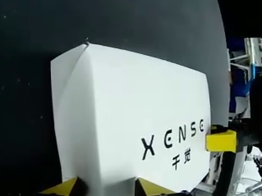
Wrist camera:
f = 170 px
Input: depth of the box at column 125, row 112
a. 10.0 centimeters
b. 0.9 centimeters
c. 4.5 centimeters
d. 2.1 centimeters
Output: a
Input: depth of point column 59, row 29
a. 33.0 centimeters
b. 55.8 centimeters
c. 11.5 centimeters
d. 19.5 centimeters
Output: c
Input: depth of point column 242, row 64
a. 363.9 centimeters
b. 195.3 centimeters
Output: a
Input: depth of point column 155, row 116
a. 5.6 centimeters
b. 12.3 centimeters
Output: b
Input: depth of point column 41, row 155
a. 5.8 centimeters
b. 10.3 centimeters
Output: b
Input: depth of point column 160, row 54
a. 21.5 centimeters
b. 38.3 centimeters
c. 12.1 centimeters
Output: a
